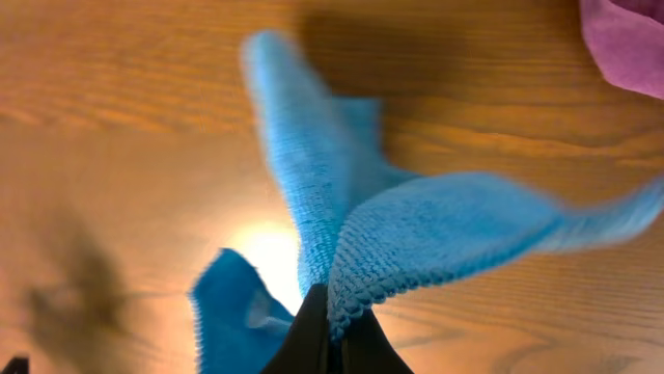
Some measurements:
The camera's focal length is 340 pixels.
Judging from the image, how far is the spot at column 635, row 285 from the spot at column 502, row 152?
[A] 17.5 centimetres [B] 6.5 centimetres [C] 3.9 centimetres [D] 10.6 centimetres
[A]
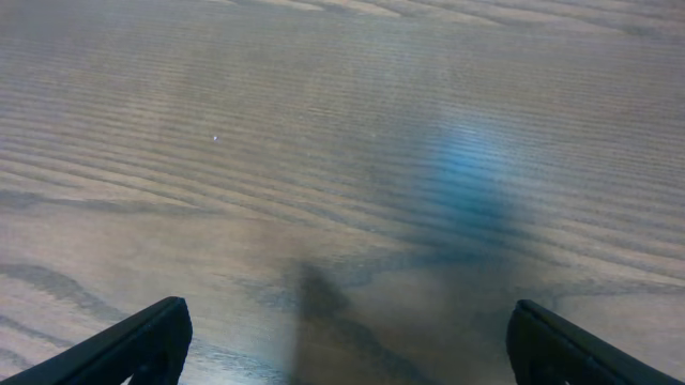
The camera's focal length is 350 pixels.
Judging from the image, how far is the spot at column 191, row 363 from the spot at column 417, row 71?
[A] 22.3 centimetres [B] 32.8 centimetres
[A]
